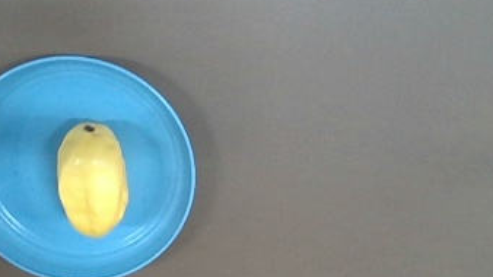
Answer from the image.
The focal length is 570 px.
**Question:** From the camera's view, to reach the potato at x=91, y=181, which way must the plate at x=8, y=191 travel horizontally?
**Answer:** Right.

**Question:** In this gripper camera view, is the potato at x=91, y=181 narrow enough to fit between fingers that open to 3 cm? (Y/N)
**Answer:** N.

